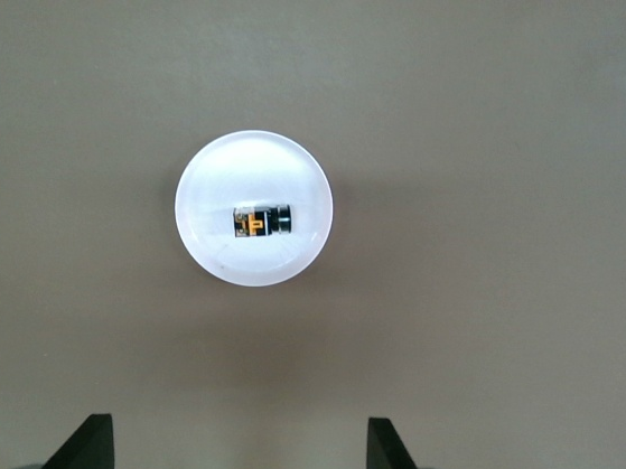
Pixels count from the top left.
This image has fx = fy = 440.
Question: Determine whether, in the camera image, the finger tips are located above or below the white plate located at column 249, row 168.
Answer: below

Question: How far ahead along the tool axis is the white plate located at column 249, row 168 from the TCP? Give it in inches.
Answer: 14.3 inches

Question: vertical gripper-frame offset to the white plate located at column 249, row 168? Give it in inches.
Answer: 5.4 inches up

